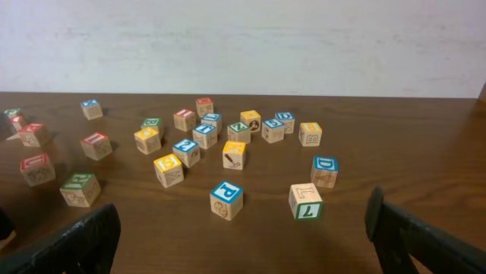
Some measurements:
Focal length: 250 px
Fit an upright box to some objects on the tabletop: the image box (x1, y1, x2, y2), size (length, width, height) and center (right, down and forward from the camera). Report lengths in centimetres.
- wooden alphabet block: [289, 183, 323, 221]; [3.0, 2.9, 3.2]; [7.3, 7.9, 29.7] cm
- wooden alphabet block: [210, 180, 243, 221]; [3.1, 2.9, 3.1]; [-1.8, 7.8, 29.8] cm

